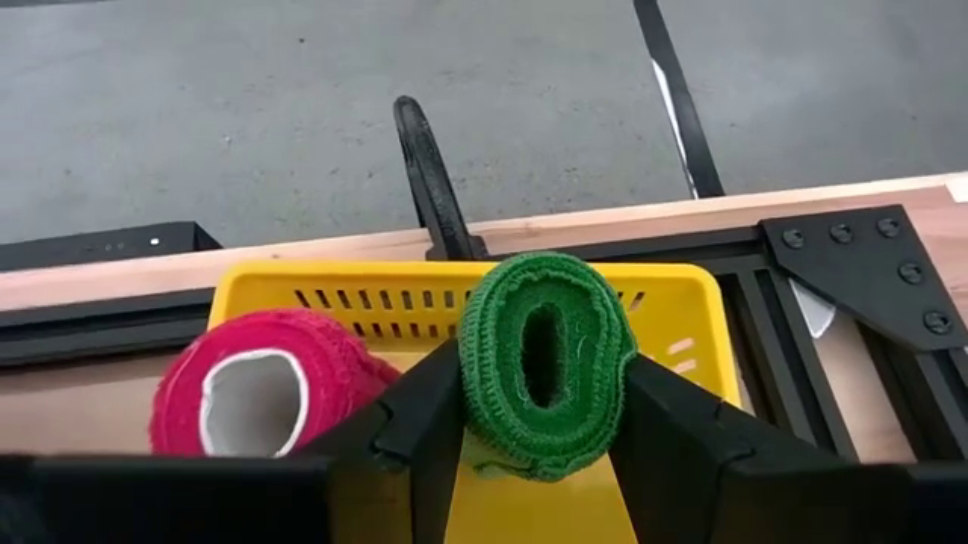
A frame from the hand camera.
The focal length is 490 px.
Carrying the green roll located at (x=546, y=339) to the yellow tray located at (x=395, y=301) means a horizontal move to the left in the frame.
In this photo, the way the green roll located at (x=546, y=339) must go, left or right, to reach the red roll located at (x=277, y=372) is left.
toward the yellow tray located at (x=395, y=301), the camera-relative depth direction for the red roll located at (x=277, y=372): farther
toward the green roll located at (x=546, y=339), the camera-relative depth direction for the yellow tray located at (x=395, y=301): closer
